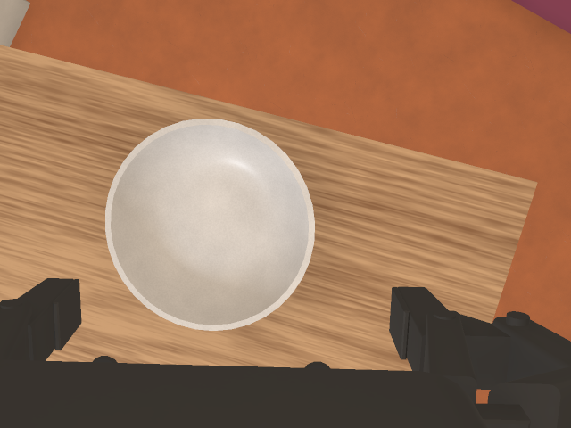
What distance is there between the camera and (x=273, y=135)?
1.102 ft

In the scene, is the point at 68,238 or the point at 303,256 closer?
the point at 303,256

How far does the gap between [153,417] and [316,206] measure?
258 mm

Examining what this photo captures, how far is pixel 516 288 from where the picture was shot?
0.976m

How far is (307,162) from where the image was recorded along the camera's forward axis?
0.336 m

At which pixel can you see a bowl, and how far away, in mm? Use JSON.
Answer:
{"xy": [210, 224], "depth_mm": 342}

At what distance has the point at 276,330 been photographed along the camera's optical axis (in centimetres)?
35.0

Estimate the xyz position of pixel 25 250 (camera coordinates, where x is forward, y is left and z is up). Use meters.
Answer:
(0.360, 0.145, -0.020)

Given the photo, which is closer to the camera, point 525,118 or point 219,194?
point 219,194

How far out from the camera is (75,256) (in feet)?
1.170

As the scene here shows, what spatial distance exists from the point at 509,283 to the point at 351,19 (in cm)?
45.1

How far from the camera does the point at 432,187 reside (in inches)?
13.02

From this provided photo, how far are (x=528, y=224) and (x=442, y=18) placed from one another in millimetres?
322

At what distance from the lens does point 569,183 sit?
948mm

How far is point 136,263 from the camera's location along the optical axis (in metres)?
0.334

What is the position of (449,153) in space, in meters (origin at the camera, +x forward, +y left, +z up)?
(0.960, -0.238, 0.088)

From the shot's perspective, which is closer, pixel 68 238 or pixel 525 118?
pixel 68 238

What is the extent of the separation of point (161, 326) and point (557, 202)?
2.481ft
